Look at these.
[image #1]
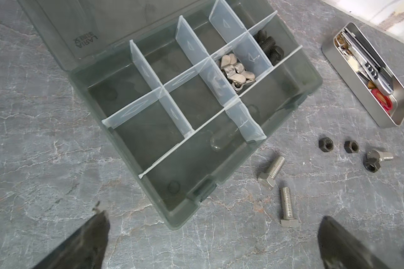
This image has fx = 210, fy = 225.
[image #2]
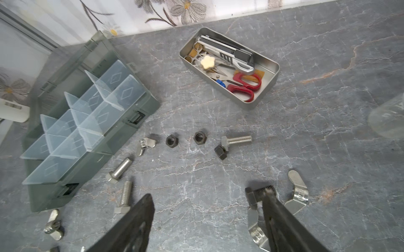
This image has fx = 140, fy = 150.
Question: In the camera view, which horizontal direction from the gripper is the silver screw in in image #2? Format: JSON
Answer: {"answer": "left"}

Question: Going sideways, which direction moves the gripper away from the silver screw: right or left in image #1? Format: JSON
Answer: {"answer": "left"}

